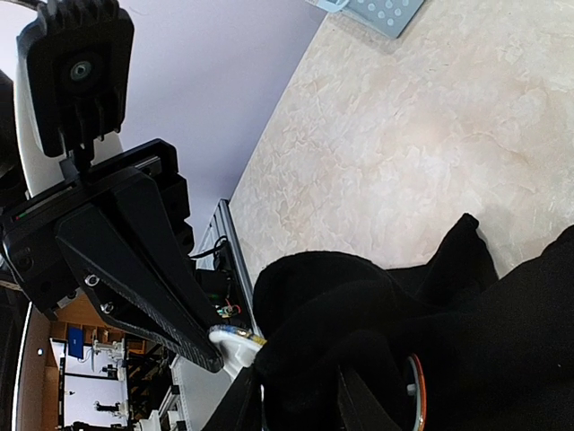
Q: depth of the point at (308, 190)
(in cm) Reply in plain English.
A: Approximately 39.4cm.
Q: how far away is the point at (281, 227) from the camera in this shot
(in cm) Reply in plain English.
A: Somewhere near 43.7cm.
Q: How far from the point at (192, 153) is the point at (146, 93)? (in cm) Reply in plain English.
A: That's roughly 15.3cm.
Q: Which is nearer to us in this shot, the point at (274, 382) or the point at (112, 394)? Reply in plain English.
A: I'd say the point at (274, 382).
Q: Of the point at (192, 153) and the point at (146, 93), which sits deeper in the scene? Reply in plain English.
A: It's the point at (192, 153).
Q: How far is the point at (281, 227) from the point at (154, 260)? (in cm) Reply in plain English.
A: roughly 33.7cm
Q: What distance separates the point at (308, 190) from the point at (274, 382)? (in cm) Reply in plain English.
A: It's about 32.8cm.
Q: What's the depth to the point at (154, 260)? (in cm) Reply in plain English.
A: Close to 10.2cm.
